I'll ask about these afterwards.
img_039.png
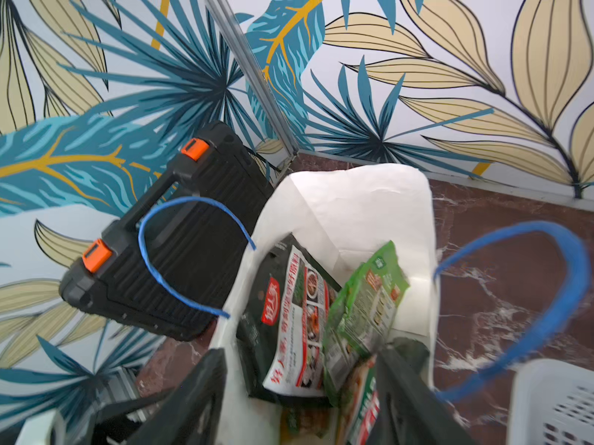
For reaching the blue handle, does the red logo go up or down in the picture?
Down.
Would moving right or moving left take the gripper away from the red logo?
Right.
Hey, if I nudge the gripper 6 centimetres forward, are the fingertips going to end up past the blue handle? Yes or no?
No.
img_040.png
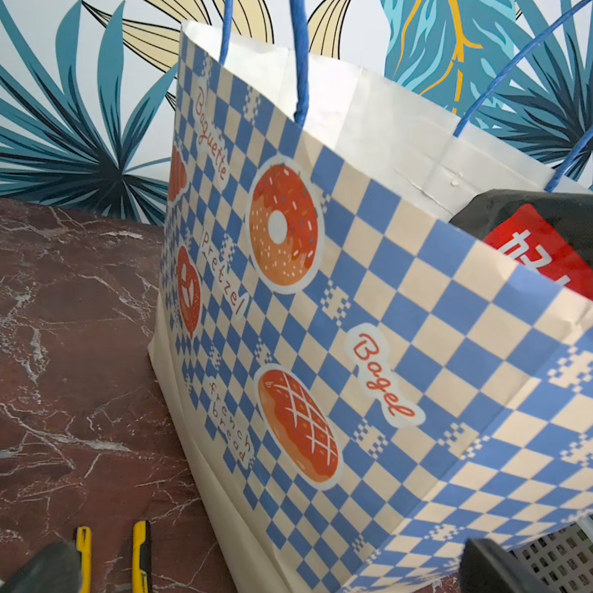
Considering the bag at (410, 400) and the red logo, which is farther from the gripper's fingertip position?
The red logo.
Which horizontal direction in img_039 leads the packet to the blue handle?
Right.
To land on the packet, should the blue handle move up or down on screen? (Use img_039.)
Up.
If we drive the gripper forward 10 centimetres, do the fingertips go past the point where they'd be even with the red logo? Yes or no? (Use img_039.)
No.
